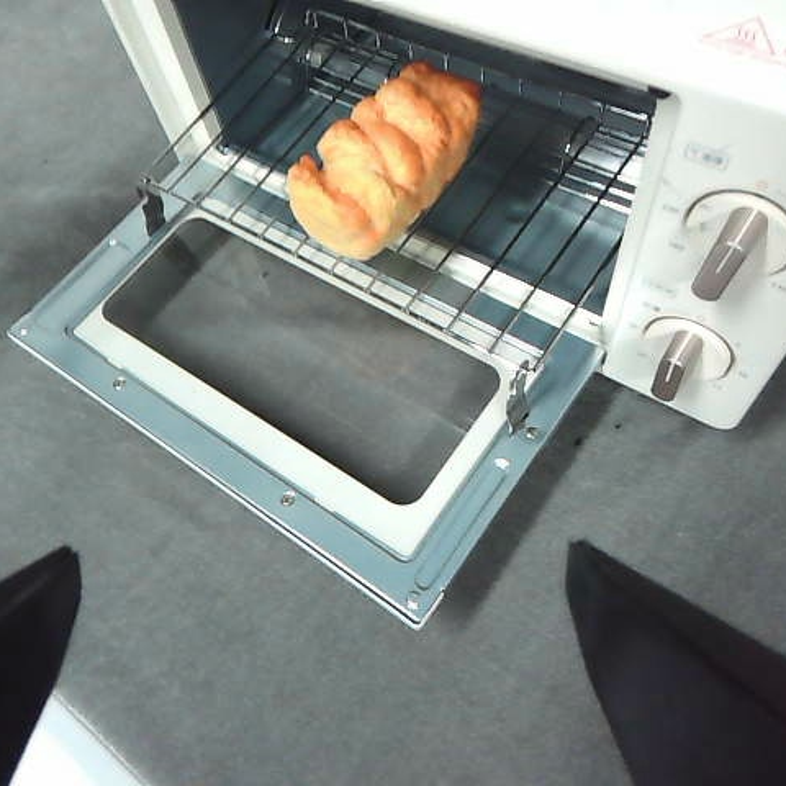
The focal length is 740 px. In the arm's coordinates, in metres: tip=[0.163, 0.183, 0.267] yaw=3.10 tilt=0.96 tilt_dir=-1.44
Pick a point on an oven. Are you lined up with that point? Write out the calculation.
Oven: at (365, 442)
Where the gripper would land if lowered vertically: (449, 755)
Offset right in the picture ≈ -0.033 m
Offset up in the picture ≈ 0.156 m
Picture right, in the arm's axes = (cos(yaw), sin(yaw)) = (cos(3.10), sin(3.10)) = (-0.999, 0.042)
Picture up, in the arm's axes = (-sin(yaw), cos(yaw)) = (-0.042, -0.999)
Move = offset right · picture right + offset up · picture up = -0.033 · (-0.999, 0.042) + 0.156 · (-0.042, -0.999) = (0.026, -0.157) m
Target = tip + move = (0.163, 0.183) + (0.026, -0.157) = (0.189, 0.026) m
Length of the move = √(0.026² + (-0.157)²) = 0.159 m
Lined up (within 0.02 m)? 0.159 ≥ 0.02, so no
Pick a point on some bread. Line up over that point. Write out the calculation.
Bread: at (392, 156)
Where the gripper would land if lowered vertically: (449, 755)
Offset right in the picture ≈ 0.003 m
Offset up in the picture ≈ 0.233 m
Picture right, in the arm's axes = (cos(yaw), sin(yaw)) = (cos(3.10), sin(3.10)) = (-0.999, 0.042)
Picture up, in the arm's axes = (-sin(yaw), cos(yaw)) = (-0.042, -0.999)
Move = offset right · picture right + offset up · picture up = 0.003 · (-0.999, 0.042) + 0.233 · (-0.042, -0.999) = (-0.013, -0.233) m
Target = tip + move = (0.163, 0.183) + (-0.013, -0.233) = (0.150, -0.050) m
Length of the move = √((-0.013)² + (-0.233)²) = 0.233 m
Lined up to begin with (within 0.02 m)? 0.233 ≥ 0.02, so no
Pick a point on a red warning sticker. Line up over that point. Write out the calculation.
Red warning sticker: at (752, 40)
Where the gripper would land if lowered vertically: (449, 755)
Offset right in the picture ≈ 0.121 m
Offset up in the picture ≈ 0.169 m
Picture right, in the arm's axes = (cos(yaw), sin(yaw)) = (cos(3.10), sin(3.10)) = (-0.999, 0.042)
Picture up, in the arm's axes = (-sin(yaw), cos(yaw)) = (-0.042, -0.999)
Move = offset right · picture right + offset up · picture up = 0.121 · (-0.999, 0.042) + 0.169 · (-0.042, -0.999) = (-0.128, -0.164) m
Target = tip + move = (0.163, 0.183) + (-0.128, -0.164) = (0.035, 0.019) m
Length of the move = √((-0.128)² + (-0.164)²) = 0.208 m
Lined up to begin with (within 0.02 m)? 0.208 ≥ 0.02, so no
